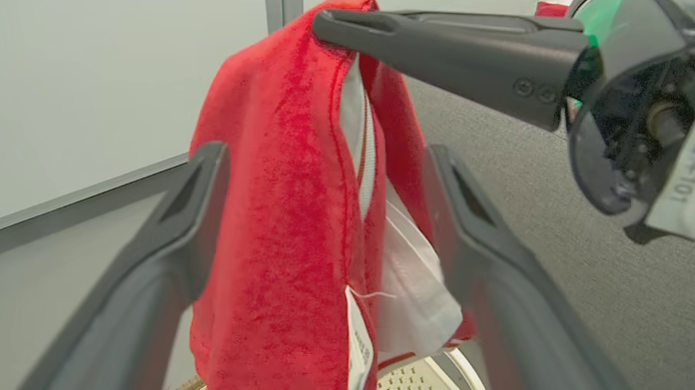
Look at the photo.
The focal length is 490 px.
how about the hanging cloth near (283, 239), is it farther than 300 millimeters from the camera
Nope.
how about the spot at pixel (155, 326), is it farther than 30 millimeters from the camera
Yep.
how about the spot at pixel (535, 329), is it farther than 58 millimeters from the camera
Yep.
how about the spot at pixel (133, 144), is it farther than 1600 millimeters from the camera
Nope.
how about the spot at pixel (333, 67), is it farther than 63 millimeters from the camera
Yep.
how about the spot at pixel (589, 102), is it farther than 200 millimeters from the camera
Nope.
